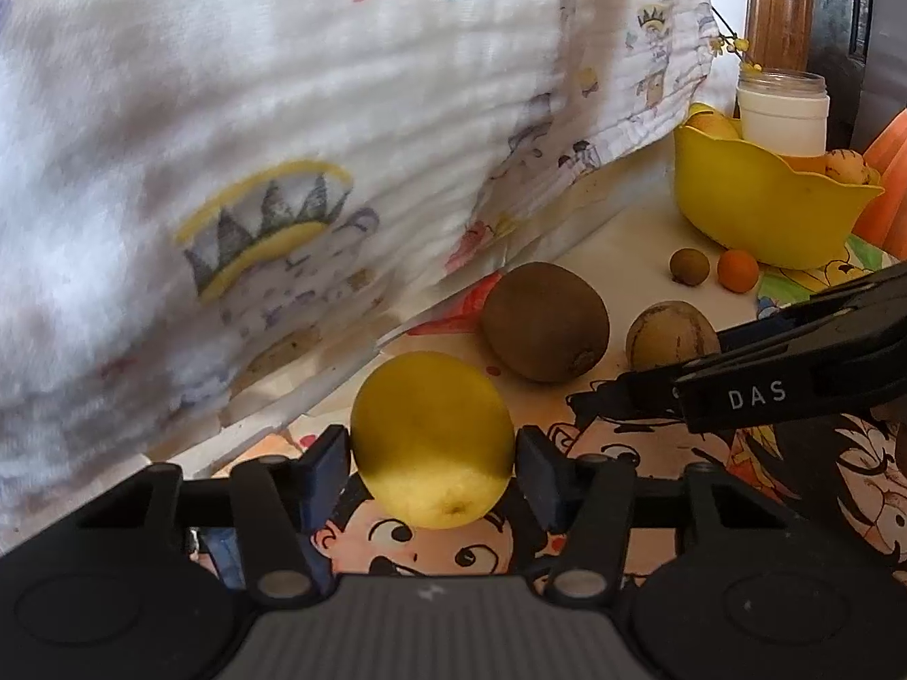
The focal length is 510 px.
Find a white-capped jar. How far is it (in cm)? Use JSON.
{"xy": [785, 108], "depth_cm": 29.3}
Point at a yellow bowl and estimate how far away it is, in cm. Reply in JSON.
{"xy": [754, 200], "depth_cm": 31.5}
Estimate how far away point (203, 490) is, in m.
0.09
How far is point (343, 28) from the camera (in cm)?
7.5
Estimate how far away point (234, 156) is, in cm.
6.9
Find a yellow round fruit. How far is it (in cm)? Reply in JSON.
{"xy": [433, 431], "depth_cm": 13.6}
